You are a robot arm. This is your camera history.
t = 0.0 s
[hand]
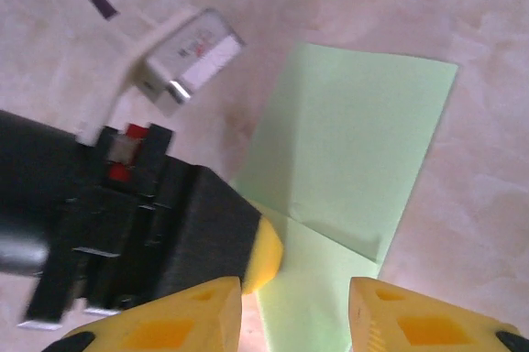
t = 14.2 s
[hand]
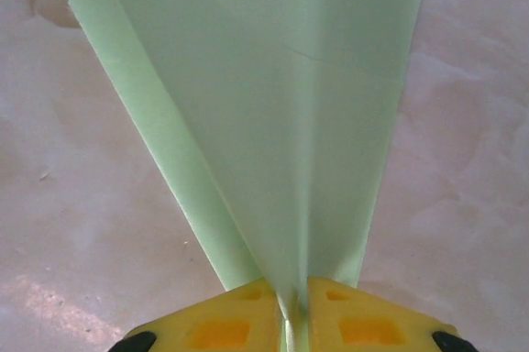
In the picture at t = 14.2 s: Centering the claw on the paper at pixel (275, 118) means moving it 0.5 cm left and 3.9 cm up.
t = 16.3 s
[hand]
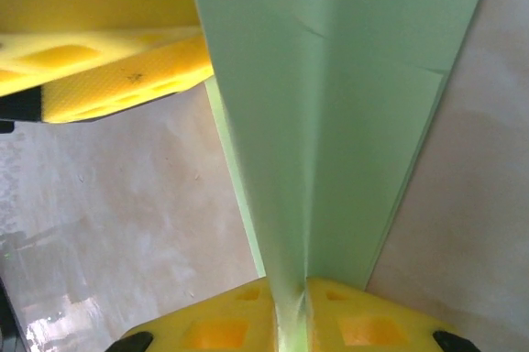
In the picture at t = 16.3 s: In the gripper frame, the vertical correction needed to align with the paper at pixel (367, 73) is 5.5 cm up.
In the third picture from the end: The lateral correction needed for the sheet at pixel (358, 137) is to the right.
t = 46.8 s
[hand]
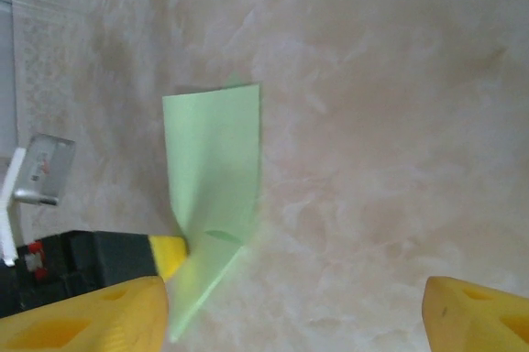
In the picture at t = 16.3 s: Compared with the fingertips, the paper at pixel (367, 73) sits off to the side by 1.6 cm right.
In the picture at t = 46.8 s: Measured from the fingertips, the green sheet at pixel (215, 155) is 17.7 cm away.
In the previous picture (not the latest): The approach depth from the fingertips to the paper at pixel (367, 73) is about 1.3 cm.
